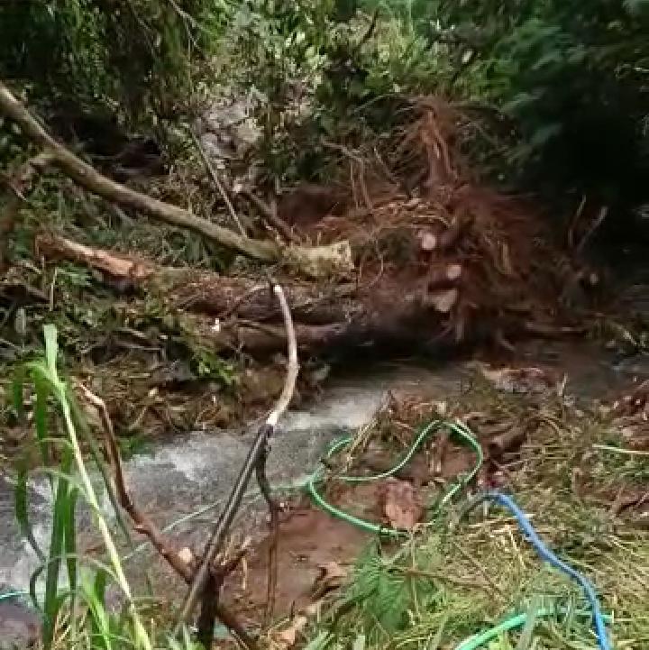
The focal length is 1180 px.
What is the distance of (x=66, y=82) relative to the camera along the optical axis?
5727mm

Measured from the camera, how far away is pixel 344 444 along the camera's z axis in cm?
374

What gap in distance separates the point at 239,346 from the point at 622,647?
204cm

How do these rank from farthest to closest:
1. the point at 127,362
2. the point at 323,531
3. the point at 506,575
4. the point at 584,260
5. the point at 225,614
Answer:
the point at 584,260 → the point at 127,362 → the point at 323,531 → the point at 506,575 → the point at 225,614

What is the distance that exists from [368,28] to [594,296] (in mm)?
1842

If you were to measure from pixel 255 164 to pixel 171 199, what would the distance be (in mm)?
556

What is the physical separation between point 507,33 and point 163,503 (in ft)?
9.03

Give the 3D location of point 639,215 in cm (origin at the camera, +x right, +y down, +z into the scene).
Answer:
(145, -51, 543)

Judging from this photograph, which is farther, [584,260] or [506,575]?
[584,260]

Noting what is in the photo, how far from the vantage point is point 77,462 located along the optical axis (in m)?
1.65

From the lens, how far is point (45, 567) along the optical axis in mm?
1763

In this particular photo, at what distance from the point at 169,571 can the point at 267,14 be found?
344cm

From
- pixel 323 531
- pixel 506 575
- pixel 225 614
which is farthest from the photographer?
pixel 323 531

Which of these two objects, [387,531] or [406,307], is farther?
[406,307]

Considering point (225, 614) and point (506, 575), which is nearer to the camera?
point (225, 614)

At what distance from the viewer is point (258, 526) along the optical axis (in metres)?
3.23

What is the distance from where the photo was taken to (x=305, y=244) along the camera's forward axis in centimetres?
486

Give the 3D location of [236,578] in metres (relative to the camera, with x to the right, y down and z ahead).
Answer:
(-0.22, 0.64, 2.97)

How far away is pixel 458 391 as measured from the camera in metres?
4.17

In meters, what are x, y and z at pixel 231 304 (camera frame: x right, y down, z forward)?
(-0.34, -0.08, 4.27)

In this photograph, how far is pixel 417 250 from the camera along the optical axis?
4551 mm

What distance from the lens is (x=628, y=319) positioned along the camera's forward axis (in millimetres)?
4859

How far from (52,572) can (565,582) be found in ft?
4.38
